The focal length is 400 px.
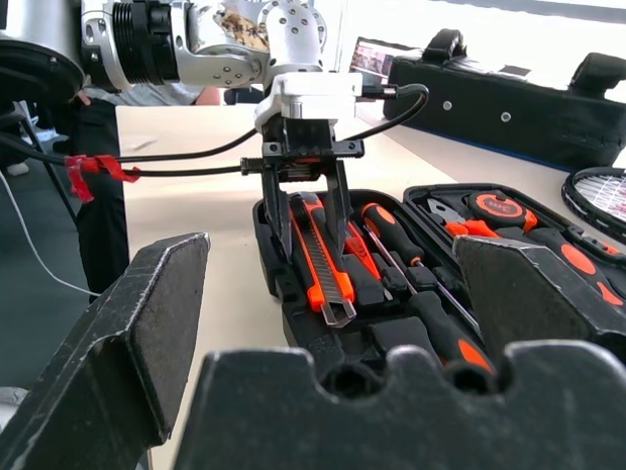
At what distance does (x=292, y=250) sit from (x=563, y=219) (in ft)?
0.836

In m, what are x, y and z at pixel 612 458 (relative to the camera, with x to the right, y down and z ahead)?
(0.032, 0.024, 0.043)

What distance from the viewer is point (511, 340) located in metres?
0.079

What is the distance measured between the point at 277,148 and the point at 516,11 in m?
0.739

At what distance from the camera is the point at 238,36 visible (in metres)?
0.290

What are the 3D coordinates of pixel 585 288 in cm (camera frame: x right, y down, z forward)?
(4.5, 0.9, 6.6)

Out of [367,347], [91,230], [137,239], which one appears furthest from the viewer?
[91,230]

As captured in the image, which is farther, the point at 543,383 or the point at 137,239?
the point at 137,239

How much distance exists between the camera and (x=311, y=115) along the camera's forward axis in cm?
24.1

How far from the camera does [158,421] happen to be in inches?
2.62

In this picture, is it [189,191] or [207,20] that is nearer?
[207,20]

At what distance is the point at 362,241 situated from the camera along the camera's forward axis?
0.322m

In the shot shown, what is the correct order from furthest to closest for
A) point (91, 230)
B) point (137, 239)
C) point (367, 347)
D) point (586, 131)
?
point (91, 230), point (586, 131), point (137, 239), point (367, 347)

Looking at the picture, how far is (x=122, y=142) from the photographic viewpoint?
50.2 cm

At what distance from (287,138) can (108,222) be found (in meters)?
0.755

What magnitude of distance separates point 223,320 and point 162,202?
17.2 cm

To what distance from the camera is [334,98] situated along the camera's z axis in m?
0.243

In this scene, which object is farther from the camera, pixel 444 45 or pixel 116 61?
pixel 444 45

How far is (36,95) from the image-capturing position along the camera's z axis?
0.268 metres

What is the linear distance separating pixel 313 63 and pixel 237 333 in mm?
191

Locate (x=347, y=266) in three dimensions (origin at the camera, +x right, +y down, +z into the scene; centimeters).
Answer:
(2.5, 2.2, 28.3)

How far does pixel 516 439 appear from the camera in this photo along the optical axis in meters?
0.045

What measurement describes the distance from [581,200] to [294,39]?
0.351 m
